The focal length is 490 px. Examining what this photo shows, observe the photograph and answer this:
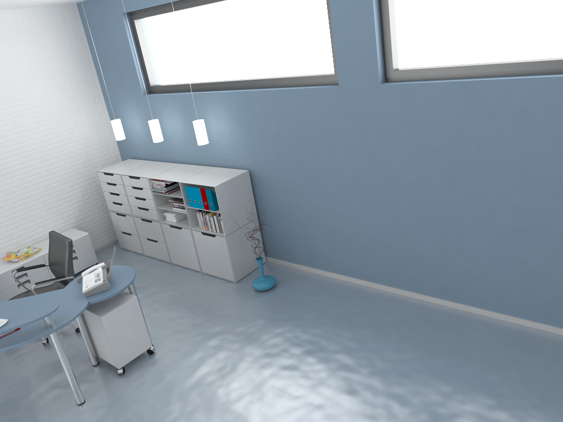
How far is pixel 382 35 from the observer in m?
3.93

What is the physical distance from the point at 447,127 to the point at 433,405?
6.75 ft

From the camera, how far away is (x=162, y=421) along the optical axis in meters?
3.65

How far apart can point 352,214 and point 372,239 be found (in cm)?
31

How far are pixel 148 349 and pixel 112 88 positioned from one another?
12.0ft

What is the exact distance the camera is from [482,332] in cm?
401

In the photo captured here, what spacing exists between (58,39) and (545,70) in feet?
18.1

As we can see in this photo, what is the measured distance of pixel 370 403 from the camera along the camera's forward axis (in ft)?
11.5

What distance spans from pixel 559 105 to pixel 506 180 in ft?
2.14

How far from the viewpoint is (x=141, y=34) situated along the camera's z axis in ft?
19.3

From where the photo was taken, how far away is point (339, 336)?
425 centimetres

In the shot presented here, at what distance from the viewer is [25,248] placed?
6.11 metres

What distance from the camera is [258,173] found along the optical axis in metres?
5.32

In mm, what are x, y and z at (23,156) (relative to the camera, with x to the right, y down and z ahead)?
(-3148, -669, 5959)

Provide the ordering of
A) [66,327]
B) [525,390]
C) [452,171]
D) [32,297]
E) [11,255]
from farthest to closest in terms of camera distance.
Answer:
[11,255] → [66,327] → [32,297] → [452,171] → [525,390]

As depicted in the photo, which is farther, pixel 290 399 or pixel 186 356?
pixel 186 356

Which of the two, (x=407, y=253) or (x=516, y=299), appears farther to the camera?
(x=407, y=253)

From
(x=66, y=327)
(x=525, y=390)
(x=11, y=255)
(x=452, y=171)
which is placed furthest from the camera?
(x=11, y=255)

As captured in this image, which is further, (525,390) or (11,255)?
(11,255)

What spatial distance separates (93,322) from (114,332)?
0.22 meters

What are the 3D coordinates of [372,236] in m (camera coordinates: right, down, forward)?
(0.87, 0.24, 4.66)

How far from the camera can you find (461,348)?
3873 millimetres

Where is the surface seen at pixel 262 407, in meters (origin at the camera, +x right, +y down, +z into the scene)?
(-0.14, 1.46, 3.62)
